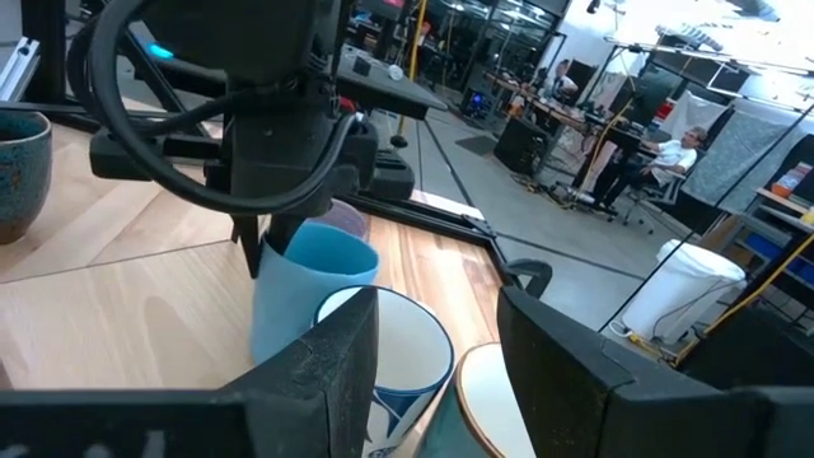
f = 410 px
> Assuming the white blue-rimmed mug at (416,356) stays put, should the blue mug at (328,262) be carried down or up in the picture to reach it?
Down
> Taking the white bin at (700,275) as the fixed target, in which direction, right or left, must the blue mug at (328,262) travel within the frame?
Right
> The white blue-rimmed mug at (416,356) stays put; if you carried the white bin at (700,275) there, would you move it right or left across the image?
Left
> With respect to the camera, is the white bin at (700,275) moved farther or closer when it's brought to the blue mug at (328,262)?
Closer
